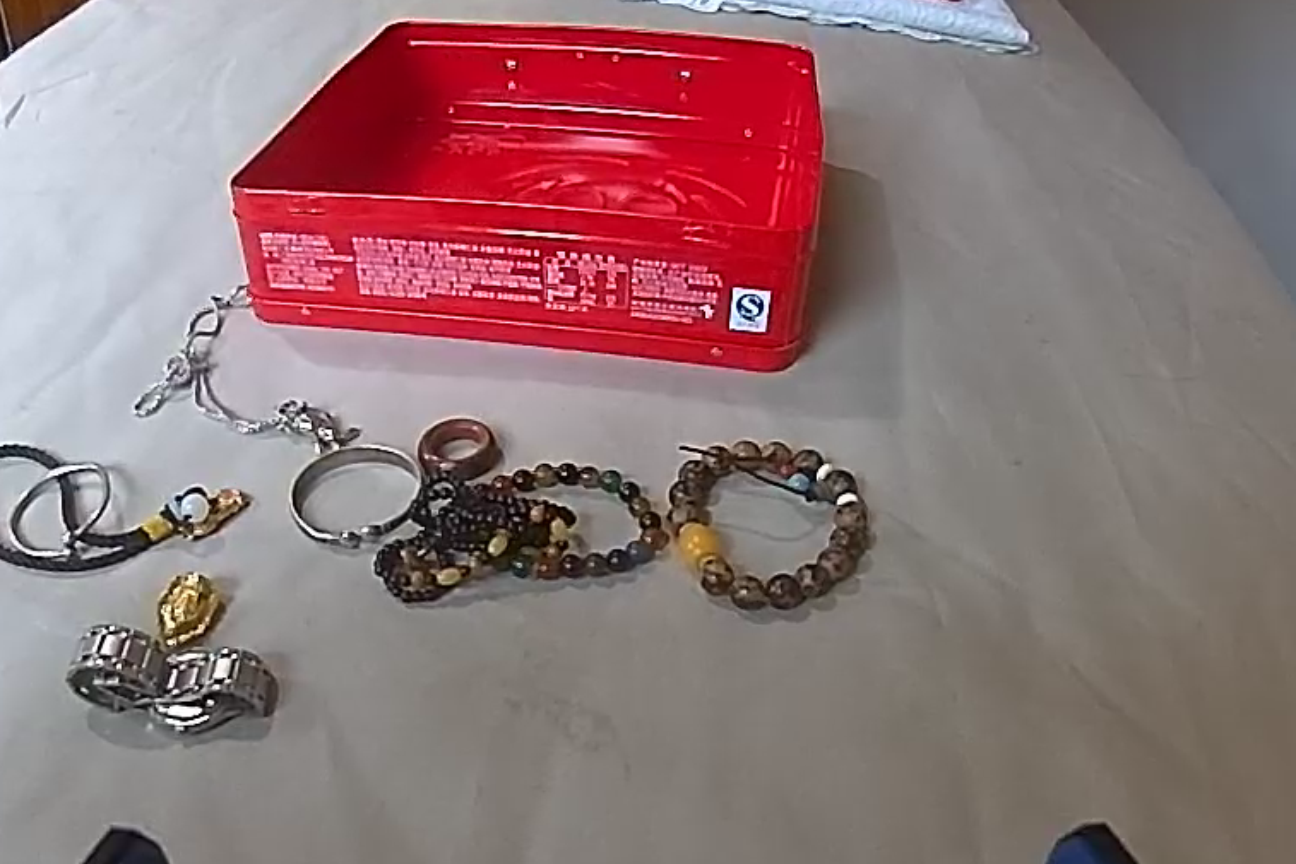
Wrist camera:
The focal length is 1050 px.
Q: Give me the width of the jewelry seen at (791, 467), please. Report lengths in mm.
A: About 69mm.
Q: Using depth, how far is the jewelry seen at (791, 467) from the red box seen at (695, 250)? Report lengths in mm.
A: About 93mm.
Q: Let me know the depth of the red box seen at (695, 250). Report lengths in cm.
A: About 39.1cm.
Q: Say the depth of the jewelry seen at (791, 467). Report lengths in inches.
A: About 14.8in.
